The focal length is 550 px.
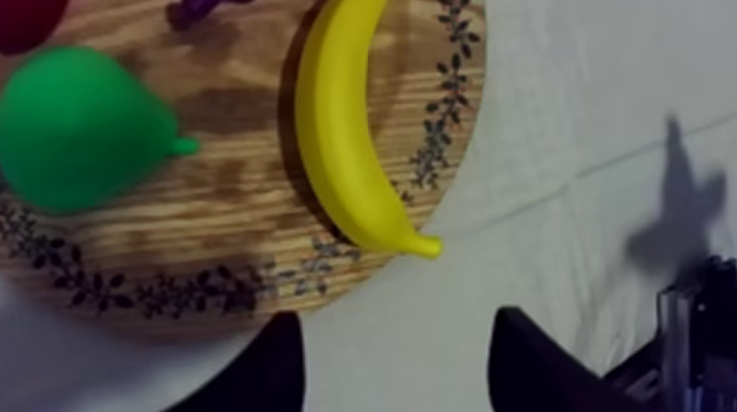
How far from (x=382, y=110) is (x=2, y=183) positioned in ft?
0.685

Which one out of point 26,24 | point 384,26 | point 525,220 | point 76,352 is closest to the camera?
point 26,24

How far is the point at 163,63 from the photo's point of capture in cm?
26.2

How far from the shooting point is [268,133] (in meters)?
0.291

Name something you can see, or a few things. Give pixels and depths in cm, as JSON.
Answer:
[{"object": "desk", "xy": [555, 96], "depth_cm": 37.1}, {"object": "wooden board", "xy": [233, 147], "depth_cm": 28.3}, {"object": "banana", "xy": [345, 110], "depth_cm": 26.9}]

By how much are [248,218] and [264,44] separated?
9.4 cm

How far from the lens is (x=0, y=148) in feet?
0.632

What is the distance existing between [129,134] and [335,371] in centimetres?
17.2

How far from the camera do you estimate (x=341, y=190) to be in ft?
0.889

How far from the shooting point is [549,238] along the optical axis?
368 millimetres

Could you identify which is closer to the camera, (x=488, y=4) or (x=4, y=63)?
(x=4, y=63)

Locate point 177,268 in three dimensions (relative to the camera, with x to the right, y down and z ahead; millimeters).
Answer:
(-97, 31, 267)

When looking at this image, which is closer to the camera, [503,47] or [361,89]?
[361,89]

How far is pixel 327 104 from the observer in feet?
0.875

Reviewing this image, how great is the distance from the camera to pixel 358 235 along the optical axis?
283 millimetres

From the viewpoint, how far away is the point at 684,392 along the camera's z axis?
0.419 metres

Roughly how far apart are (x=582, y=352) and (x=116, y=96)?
35.7 cm

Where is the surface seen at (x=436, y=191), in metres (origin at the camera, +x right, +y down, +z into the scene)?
(0.039, -0.008, 0.318)
